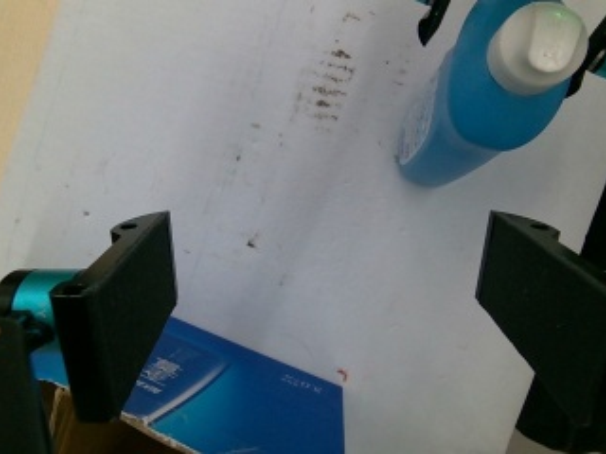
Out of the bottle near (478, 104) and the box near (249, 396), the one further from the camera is the box.
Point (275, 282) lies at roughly 35.2 cm from the camera.
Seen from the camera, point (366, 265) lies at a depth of 34.8 cm.
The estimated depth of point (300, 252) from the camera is 35.2 cm.
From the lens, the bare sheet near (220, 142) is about 35.8 cm away.
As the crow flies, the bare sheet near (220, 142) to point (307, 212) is 9.8 cm.
